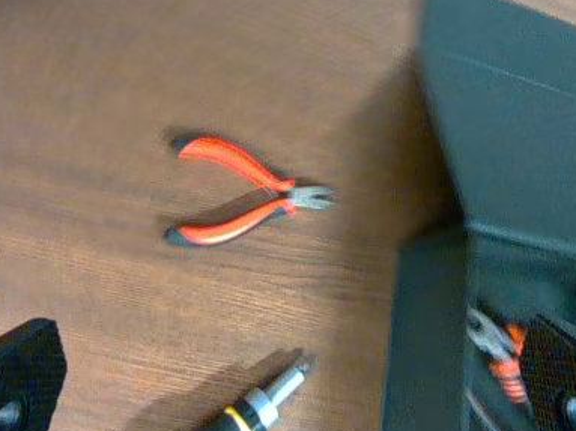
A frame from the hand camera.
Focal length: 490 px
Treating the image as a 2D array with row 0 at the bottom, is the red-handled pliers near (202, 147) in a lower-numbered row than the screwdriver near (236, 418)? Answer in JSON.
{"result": "no"}
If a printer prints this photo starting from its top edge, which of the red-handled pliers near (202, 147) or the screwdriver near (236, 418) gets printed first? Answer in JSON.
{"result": "the red-handled pliers"}
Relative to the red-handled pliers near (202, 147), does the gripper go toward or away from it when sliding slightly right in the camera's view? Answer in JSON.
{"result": "away from"}
